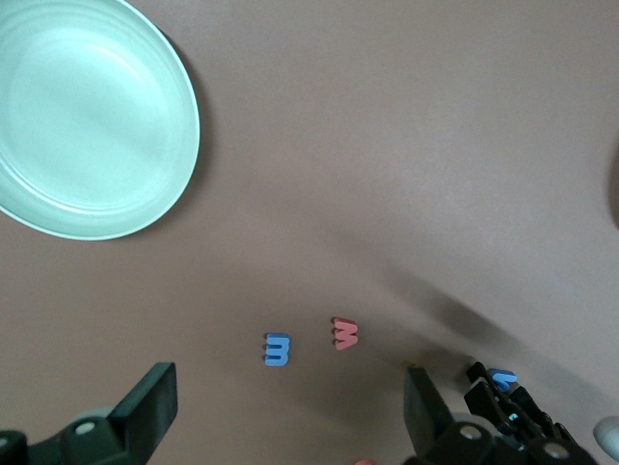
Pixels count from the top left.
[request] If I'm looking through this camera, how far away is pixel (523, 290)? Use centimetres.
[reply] 42.5
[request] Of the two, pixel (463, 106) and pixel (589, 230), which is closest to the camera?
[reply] pixel (463, 106)
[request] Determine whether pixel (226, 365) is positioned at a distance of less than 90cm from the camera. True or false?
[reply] true
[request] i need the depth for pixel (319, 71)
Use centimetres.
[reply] 33.4
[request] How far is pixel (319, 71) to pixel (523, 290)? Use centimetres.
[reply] 31.9
